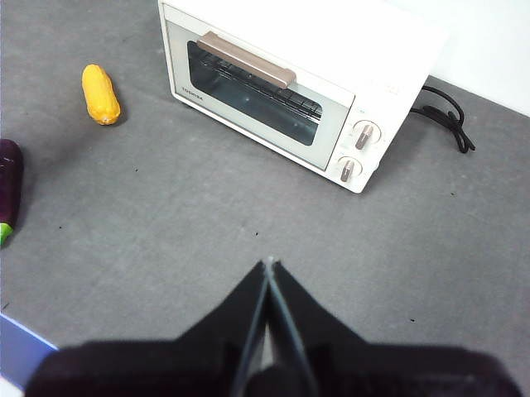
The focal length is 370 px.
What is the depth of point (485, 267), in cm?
57.6
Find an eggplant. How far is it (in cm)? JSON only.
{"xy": [10, 186], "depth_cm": 51.7}
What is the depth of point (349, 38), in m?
0.50
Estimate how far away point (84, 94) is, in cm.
65.9
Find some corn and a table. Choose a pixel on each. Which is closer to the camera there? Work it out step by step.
Corn: at (100, 93), depth ~ 61.6 cm
Table: at (182, 223), depth ~ 55.1 cm
Depths: 55.1 < 61.6
Answer: table
